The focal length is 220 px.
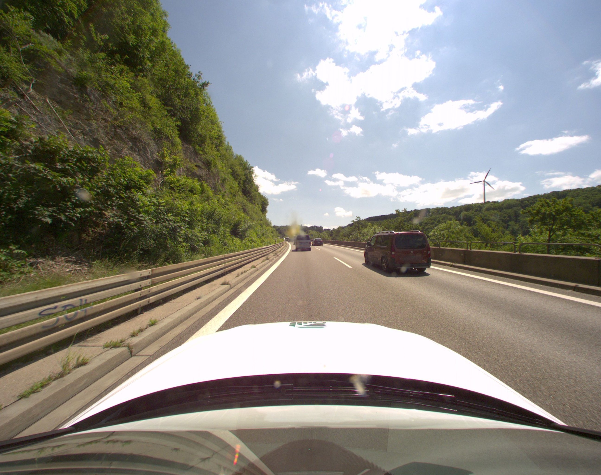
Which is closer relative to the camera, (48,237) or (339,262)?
(48,237)

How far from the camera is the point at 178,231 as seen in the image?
8.83 metres

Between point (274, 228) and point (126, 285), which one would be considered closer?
point (126, 285)

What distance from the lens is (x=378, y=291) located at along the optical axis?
6355 millimetres

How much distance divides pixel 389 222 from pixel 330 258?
109ft

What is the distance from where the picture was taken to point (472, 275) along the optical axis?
859cm

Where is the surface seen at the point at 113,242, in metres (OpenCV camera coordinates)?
(-6.40, 0.19, 7.55)

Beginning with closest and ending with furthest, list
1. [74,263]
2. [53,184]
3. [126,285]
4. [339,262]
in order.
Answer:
1. [126,285]
2. [74,263]
3. [53,184]
4. [339,262]

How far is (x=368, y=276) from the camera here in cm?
876

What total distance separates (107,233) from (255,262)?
21.9ft

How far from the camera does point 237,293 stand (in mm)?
6292

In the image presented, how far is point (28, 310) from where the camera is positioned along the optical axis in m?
2.47

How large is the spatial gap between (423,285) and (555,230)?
16956mm

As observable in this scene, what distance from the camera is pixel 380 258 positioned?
34.4 ft

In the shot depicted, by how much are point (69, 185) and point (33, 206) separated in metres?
0.93

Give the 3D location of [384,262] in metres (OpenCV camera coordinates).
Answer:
(3.48, 1.15, 9.87)

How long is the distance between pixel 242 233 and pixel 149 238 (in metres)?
9.76

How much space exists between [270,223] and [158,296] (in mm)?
56012

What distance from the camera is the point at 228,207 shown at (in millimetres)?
17604

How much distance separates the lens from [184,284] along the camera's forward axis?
221 inches

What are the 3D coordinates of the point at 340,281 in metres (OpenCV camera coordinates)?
(1.23, 1.55, 7.77)

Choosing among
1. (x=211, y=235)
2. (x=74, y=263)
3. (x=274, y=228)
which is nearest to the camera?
(x=74, y=263)

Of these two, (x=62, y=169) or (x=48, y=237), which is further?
(x=62, y=169)
